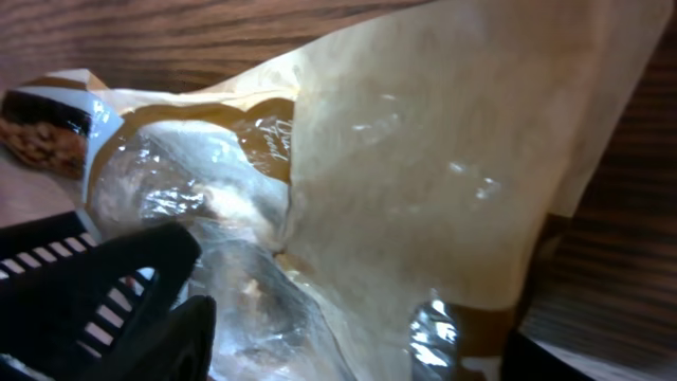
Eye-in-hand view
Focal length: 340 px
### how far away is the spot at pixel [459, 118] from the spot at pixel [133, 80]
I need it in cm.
13.0 cm.

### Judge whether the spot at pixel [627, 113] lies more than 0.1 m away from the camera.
No.

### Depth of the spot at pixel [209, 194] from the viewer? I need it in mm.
110 mm.

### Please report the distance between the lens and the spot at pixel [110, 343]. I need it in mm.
105 mm.

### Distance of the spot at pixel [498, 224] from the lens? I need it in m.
0.075 m.

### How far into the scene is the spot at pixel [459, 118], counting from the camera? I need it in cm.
7.1 cm.

